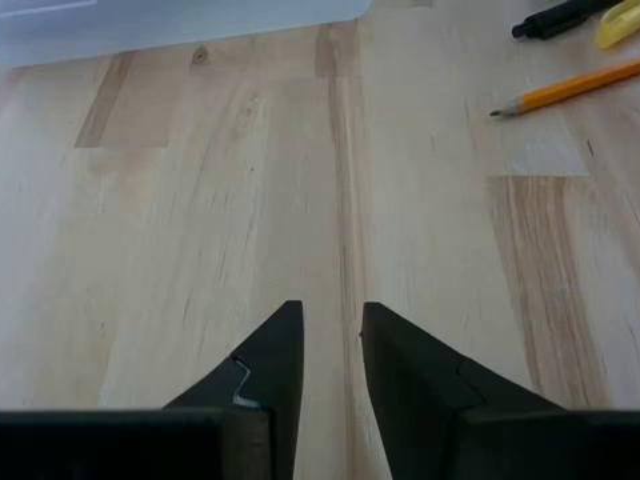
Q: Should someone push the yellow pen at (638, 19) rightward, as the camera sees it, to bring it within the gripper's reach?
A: No
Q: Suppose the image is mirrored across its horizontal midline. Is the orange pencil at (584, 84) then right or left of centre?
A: Right
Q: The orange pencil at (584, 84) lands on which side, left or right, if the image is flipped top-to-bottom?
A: Right
